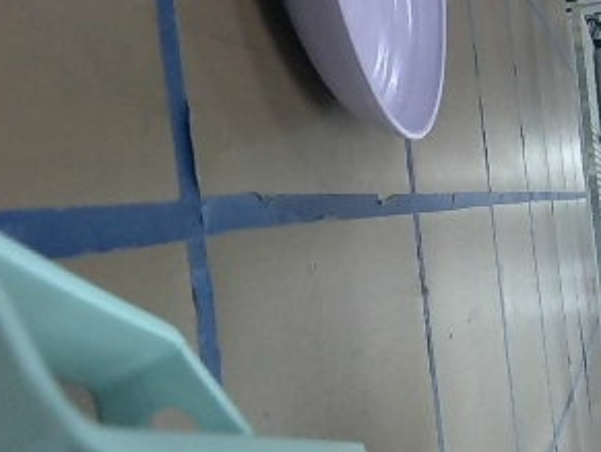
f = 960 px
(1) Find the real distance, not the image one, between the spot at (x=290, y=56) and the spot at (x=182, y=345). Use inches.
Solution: Approximately 6.3 in.
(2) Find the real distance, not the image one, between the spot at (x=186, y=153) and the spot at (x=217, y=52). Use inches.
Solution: Approximately 1.5 in.
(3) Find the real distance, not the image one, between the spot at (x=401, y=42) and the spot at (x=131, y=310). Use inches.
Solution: Approximately 11.2 in.
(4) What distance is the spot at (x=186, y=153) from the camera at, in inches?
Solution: Looks like 9.6 in.
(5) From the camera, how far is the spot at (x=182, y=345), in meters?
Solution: Approximately 0.187 m.
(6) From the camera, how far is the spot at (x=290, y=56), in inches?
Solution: Looks like 12.7 in.
